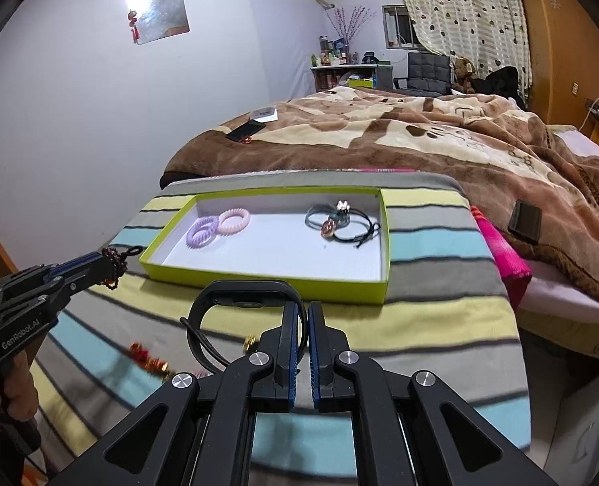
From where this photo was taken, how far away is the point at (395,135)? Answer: Looks like 712 millimeters.
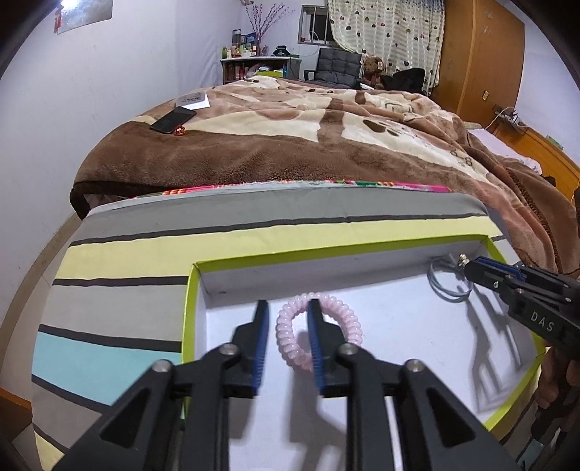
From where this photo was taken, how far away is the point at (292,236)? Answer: Looks like 190 millimeters.
